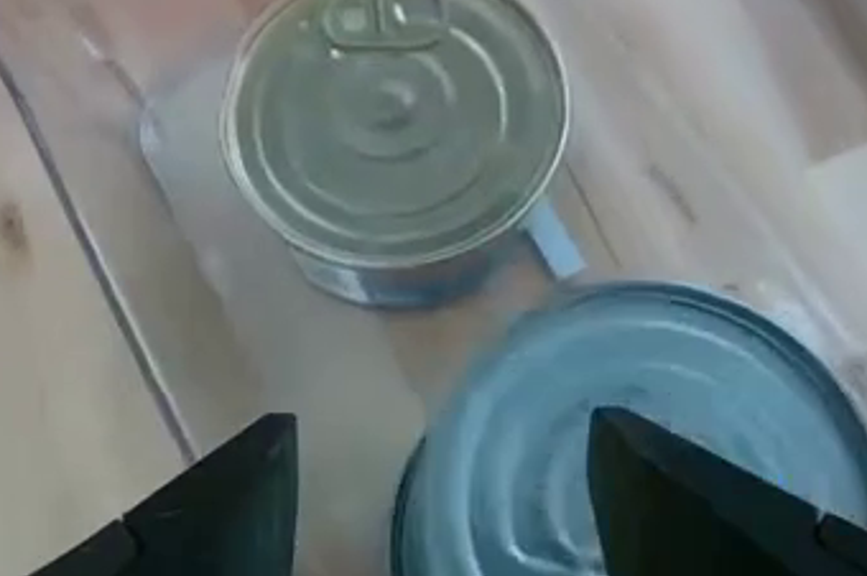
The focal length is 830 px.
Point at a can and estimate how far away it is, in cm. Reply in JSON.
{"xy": [393, 108], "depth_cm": 20.7}
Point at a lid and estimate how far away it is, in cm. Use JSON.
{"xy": [654, 347], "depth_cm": 16.6}
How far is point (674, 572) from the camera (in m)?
0.08
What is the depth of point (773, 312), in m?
0.23
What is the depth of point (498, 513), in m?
0.17
